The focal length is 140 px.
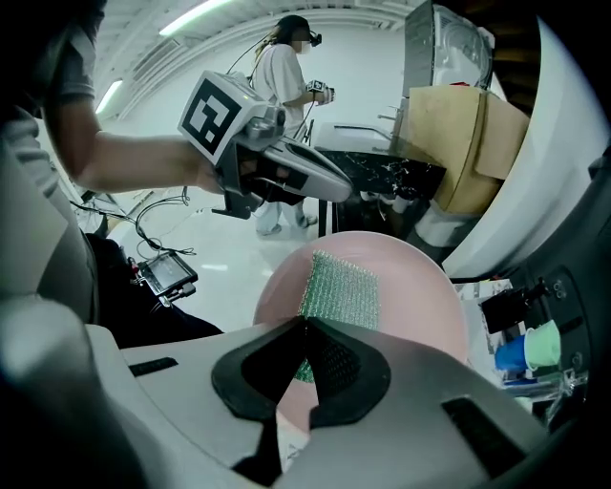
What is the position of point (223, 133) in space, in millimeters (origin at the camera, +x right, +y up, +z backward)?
(-68, 96, -90)

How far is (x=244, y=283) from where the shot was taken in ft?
3.812

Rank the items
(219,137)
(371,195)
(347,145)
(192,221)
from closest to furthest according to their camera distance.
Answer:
(219,137) → (347,145) → (371,195) → (192,221)

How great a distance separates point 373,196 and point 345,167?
75.2cm

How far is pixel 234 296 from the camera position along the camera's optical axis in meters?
1.098

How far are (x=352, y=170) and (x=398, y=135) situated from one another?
58.6 centimetres

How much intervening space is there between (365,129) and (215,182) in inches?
44.58

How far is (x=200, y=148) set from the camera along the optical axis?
99 mm

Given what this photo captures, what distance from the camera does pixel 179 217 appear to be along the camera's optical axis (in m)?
1.642

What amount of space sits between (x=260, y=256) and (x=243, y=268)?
187 millimetres

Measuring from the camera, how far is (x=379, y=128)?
810mm

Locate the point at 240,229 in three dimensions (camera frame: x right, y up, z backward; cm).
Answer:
(-73.8, 21.1, -150.8)

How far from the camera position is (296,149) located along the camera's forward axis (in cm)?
15.3

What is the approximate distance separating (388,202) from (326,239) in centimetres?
115.1

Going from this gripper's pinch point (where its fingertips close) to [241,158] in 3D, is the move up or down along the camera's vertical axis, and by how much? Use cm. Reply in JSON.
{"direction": "up", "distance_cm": 13.4}

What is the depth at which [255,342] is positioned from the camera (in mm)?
68

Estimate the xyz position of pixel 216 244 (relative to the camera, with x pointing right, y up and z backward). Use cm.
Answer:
(-97.7, 4.0, -140.8)

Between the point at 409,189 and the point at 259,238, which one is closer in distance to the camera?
the point at 409,189

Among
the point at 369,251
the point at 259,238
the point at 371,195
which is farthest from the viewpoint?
the point at 259,238

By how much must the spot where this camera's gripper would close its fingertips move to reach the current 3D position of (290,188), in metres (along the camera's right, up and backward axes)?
(-0.009, 0.116, -0.036)

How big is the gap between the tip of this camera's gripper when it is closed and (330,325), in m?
0.027

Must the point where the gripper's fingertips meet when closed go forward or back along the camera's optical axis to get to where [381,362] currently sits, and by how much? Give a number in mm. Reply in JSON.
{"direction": "back", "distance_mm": 58}

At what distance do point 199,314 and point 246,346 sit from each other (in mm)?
1399

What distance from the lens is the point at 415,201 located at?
20.57 inches

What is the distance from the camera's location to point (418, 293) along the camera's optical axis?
0.550 ft

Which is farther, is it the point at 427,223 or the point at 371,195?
the point at 371,195
